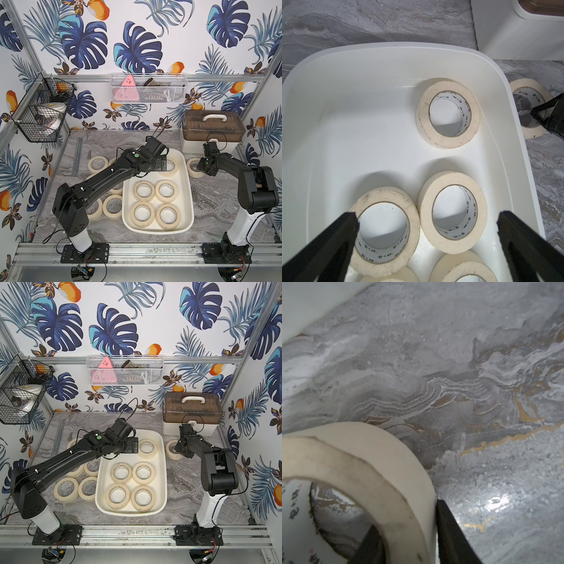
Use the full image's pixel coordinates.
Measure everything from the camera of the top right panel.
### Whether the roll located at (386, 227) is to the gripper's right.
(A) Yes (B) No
B

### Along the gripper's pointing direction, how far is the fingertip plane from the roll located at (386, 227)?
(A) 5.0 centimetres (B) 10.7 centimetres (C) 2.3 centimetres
B

